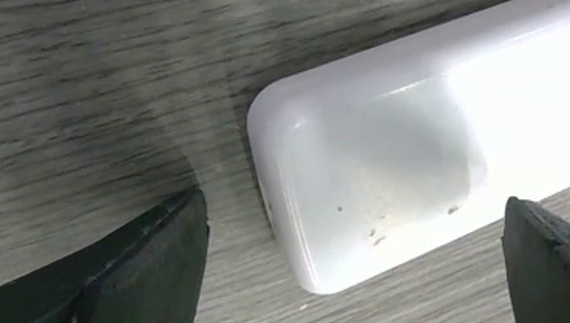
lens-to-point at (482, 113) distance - 0.147 m
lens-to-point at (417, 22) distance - 0.151 m
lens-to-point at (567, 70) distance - 0.151 m
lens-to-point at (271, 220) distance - 0.153 m
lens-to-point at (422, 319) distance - 0.204 m
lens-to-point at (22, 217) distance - 0.143 m
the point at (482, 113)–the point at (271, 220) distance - 0.054 m
